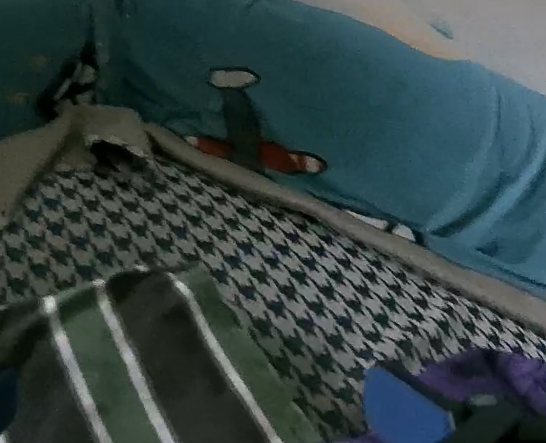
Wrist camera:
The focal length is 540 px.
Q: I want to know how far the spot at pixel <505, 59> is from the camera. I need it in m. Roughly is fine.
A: approximately 0.51 m
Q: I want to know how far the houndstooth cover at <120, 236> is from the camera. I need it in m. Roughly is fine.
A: approximately 0.40 m
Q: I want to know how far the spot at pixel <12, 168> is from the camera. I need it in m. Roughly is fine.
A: approximately 0.41 m
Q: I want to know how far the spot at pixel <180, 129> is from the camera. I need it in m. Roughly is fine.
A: approximately 0.54 m
